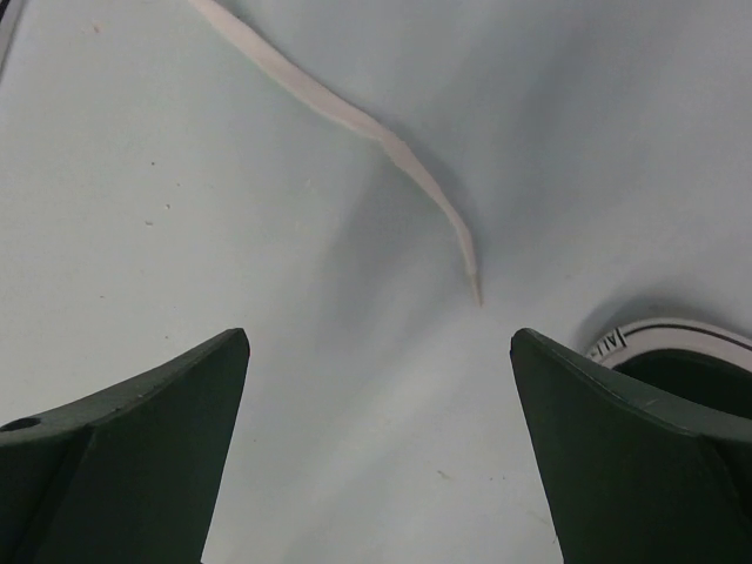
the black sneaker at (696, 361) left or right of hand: Right
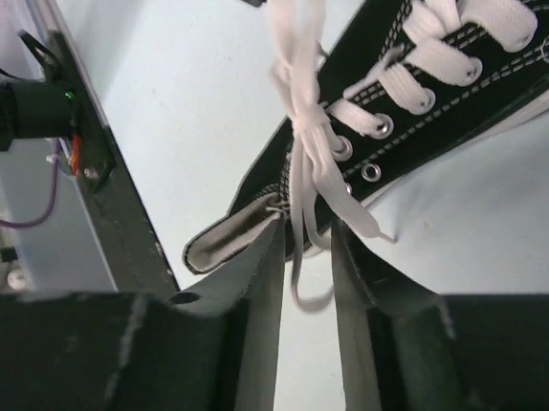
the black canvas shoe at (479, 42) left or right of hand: Right
